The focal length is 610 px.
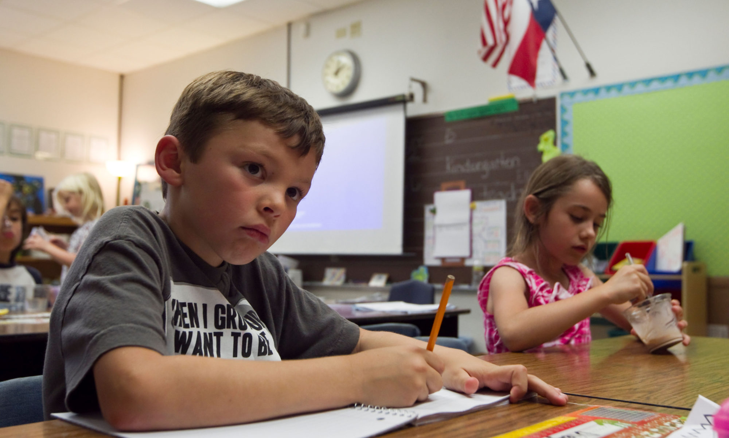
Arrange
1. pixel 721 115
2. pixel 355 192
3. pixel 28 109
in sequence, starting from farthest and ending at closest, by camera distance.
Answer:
pixel 28 109
pixel 355 192
pixel 721 115

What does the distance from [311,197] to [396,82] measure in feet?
4.05

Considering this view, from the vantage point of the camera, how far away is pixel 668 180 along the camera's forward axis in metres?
3.51

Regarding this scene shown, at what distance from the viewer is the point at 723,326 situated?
3.25 m

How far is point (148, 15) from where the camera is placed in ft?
17.6

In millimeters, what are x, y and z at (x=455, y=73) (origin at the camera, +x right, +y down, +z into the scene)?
(669, -1062, 4500)

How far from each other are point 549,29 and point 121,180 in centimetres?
516

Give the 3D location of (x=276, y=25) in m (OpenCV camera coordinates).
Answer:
(-0.81, -1.78, 5.67)

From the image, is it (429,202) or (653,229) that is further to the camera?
(429,202)

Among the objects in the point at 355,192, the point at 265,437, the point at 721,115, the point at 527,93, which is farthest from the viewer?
the point at 355,192

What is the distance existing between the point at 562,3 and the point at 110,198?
5400mm

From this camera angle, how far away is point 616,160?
3713mm

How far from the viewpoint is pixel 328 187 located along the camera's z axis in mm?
5180

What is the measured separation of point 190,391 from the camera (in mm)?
582

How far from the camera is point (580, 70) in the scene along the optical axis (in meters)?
3.90

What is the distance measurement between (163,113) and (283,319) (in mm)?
6251

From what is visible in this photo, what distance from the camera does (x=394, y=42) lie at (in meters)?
4.89

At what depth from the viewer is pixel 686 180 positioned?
3.45 m

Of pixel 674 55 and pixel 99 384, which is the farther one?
pixel 674 55

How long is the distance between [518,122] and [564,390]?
3.51m

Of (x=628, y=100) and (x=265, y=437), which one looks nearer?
(x=265, y=437)

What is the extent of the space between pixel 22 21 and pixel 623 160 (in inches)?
205

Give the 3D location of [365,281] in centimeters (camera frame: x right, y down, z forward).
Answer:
(1, 51, 496)
